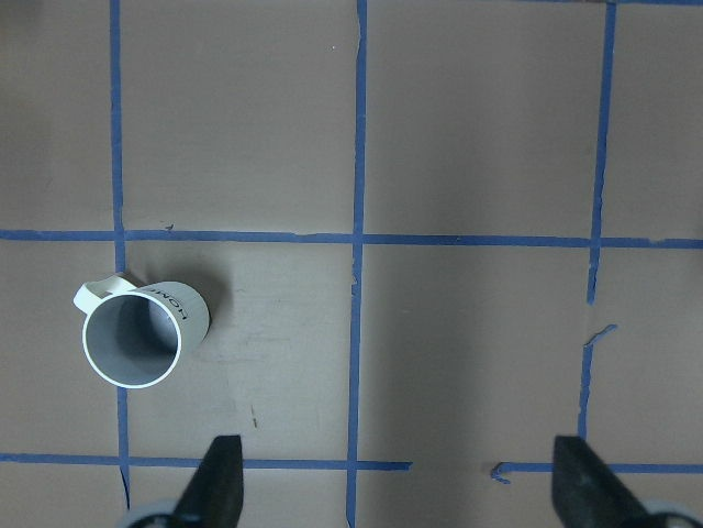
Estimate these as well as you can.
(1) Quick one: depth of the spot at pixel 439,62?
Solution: 49.7 cm
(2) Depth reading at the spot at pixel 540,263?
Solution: 51.6 cm
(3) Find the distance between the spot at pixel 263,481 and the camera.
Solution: 53.8 cm
